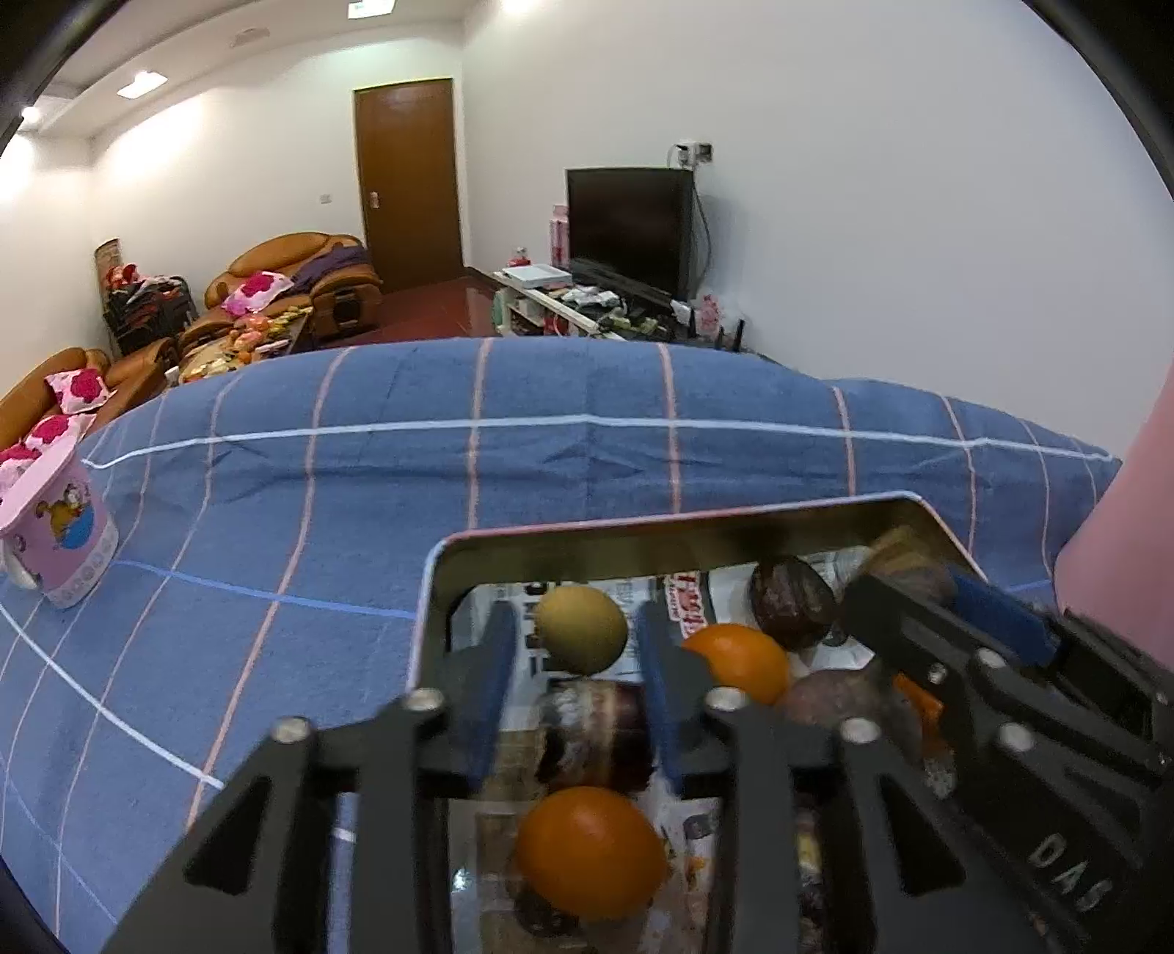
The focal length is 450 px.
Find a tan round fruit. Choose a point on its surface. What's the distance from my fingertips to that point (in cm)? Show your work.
Where the fingertips would meet: at (572, 619), depth ≈ 13.1 cm
Tan round fruit: at (580, 624), depth ≈ 10.6 cm
Forward = object depth - fingertip depth = 10.6 - 13.1 = -2.5 cm
Right of the fingertips ≈ 0.2 cm
Down from the fingertips ≈ -0.5 cm
Total distance = √(forward² + right² + down²) = √((-2.5)² + 0.2² + (-0.5)²) = 2.6 cm
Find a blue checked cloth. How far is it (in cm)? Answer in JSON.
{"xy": [283, 498], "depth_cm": 20.1}
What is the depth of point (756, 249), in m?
1.108
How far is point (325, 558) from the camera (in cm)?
18.6
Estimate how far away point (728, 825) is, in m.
0.053
